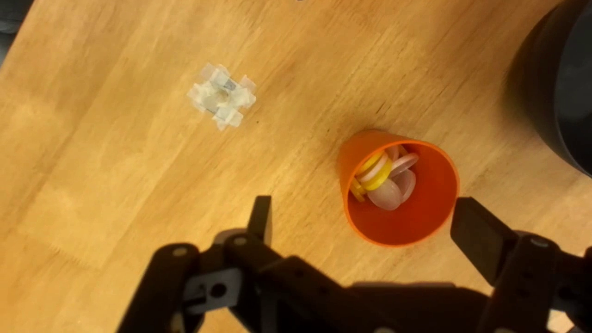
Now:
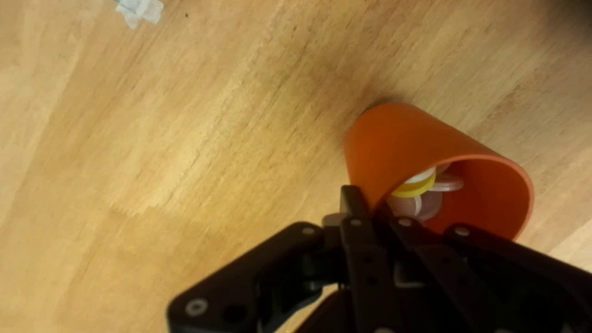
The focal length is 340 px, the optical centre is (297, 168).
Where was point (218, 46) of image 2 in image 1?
[276, 141]
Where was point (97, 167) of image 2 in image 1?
[180, 223]
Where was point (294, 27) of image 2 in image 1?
[328, 130]
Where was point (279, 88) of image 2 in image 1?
[315, 169]
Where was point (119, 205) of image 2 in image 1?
hidden
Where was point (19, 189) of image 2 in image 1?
[120, 239]
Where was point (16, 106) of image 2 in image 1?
[133, 179]
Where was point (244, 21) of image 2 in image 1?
[295, 126]
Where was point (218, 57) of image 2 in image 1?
[275, 148]
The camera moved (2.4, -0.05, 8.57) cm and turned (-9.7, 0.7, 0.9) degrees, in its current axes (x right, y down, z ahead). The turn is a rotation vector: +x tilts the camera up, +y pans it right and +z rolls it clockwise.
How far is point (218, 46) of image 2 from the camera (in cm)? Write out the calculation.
In image 1: (276, 141)
Lens distortion: small
Without the rotation = (276, 141) rotated by (9.7, -0.7, -0.9) degrees = (270, 82)
Disparity in x = 270 - 218 = 52 px
Pixels from centre = 270 - 297 = -27 px
Depth = (focal length × move right - pixels from centre × move ahead) / disparity = (340 × 2.4 - (-27) × 8.57) / 52 = (816 - (-231.39)) / 52 = 1047.39 / 52 = 20.1 cm
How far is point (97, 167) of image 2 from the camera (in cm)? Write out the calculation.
In image 1: (180, 223)
Lens distortion: small
Without the rotation = (180, 223) rotated by (9.7, -0.7, -0.9) degrees = (177, 167)
Disparity in x = 177 - 97 = 80 px
Pixels from centre = 177 - 297 = -120 px
Depth = (focal length × move right - pixels from centre × move ahead) / disparity = (340 × 2.4 - (-120) × 8.57) / 80 = (816 - (-1028.4)) / 80 = 1844.4 / 80 = 23.1 cm
